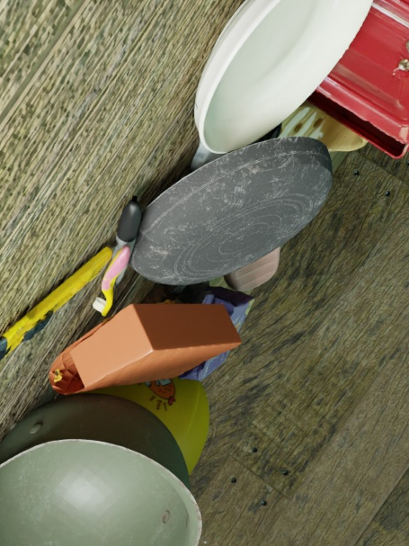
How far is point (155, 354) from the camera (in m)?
0.746
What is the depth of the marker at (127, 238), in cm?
67.4
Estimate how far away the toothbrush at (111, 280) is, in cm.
68.6
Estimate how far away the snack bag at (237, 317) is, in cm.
95.7
